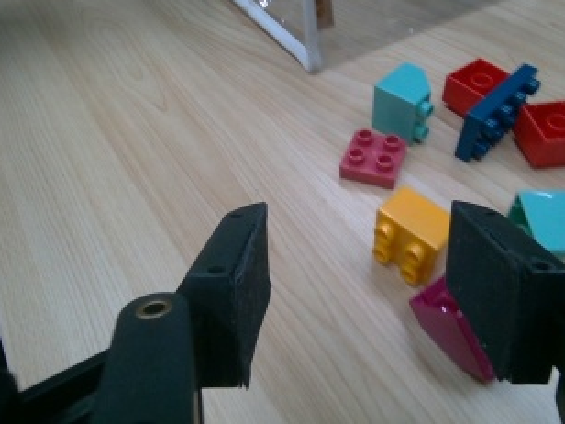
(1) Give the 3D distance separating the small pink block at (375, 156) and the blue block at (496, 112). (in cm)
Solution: Close to 6.9 cm.
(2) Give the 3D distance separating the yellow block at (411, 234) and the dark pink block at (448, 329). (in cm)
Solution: Close to 4.0 cm.
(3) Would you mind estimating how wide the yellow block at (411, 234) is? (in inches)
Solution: Maybe 1.3 in.
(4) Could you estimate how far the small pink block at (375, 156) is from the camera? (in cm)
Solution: Its depth is about 22.3 cm.
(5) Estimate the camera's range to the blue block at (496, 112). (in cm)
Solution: About 21.4 cm from the camera.
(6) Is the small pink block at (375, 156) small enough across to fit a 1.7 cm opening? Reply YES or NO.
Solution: NO
